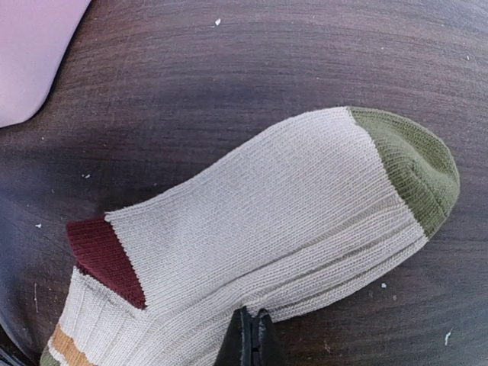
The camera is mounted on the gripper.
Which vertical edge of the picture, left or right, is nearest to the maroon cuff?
left
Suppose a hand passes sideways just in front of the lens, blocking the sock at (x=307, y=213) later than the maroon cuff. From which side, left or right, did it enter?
left
